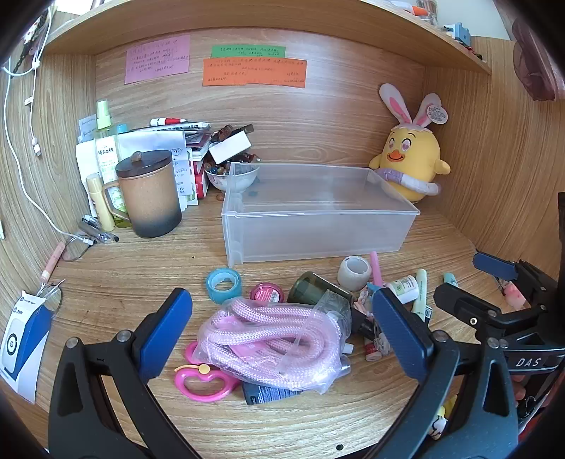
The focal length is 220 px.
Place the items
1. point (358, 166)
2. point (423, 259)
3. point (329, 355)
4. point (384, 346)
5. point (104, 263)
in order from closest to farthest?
point (329, 355) → point (384, 346) → point (104, 263) → point (423, 259) → point (358, 166)

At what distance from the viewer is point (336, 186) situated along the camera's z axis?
0.40m

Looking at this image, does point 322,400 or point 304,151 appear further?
point 304,151

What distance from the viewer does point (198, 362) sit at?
0.15 meters

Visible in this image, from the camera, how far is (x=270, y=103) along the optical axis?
1.296 ft

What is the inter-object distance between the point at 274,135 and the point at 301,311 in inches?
14.98

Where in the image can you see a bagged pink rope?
(268, 346)

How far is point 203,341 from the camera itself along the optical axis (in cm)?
14.8

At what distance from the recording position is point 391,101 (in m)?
0.39

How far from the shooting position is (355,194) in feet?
1.35

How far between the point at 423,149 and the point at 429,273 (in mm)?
253

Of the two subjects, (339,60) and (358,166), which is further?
(358,166)

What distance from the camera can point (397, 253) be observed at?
11.74 inches

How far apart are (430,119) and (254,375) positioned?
0.55 metres

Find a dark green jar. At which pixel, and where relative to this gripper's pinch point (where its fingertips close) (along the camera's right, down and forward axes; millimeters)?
[313, 289], offset (28, 21, 61)

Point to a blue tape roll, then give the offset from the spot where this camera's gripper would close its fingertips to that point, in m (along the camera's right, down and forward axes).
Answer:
[223,284], offset (-0.067, 0.029, 0.106)

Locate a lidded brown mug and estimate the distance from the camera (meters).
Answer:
[150, 192], 0.251 meters

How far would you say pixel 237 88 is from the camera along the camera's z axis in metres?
0.36

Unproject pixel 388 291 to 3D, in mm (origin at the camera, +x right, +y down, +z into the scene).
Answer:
(54, 32, 98)

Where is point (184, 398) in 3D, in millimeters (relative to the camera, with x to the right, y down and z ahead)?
(-82, 142, 126)

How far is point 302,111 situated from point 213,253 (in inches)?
13.47
